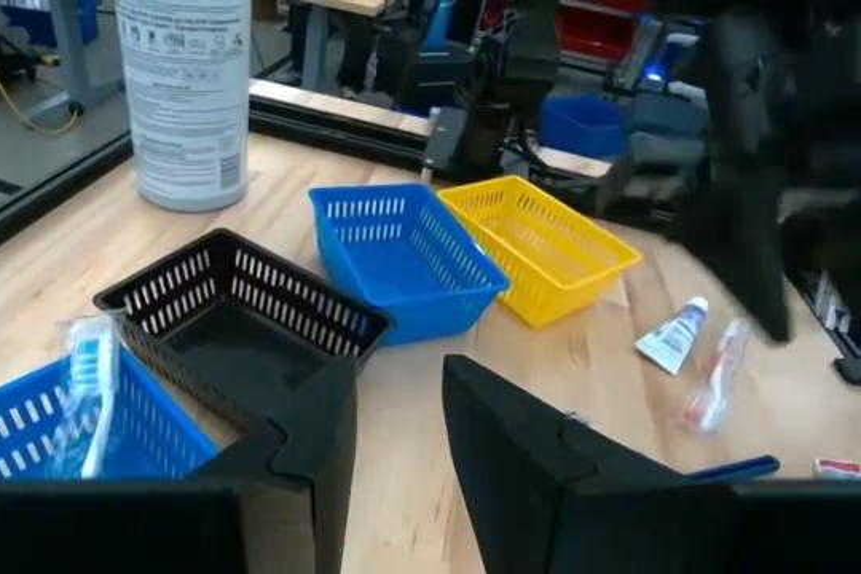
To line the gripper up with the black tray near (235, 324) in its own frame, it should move 10cm left and 10cm down.
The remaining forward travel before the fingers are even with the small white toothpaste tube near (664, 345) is 29cm.
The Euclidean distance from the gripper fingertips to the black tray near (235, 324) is 29cm.
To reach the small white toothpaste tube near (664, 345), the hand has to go right.
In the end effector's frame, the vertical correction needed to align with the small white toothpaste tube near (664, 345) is 13cm down.
